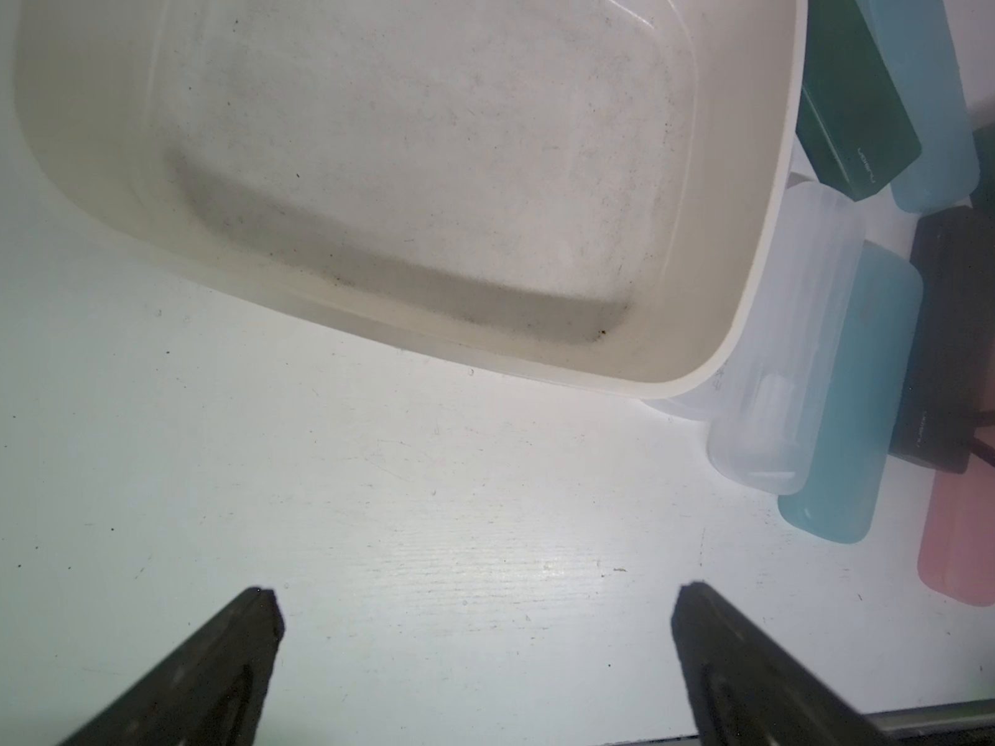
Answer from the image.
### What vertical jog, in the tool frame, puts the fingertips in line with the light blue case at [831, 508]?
Go 152 mm down.

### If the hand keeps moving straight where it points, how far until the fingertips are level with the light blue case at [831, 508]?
Close to 183 mm.

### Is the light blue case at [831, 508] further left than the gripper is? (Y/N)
N

